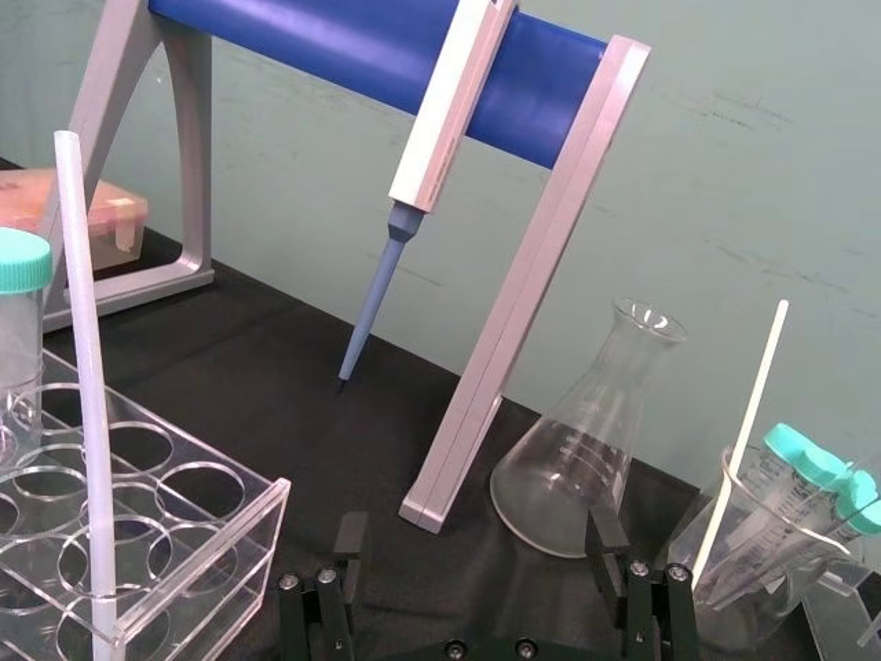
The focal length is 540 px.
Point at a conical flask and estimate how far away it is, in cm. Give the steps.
Position in the image: (567, 467)
Endpoints: (522, 536), (675, 321)
Apparent span = sqrt((675 - 522)^2 + (536 - 321)^2) = 264 px
Real span: about 15.3 cm
Distance from the camera = focal length * real span / apparent span = 540 * 15.3 / 264 = 31.3 cm
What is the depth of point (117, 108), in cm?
32.5
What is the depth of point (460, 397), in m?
0.294
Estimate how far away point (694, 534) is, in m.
0.301
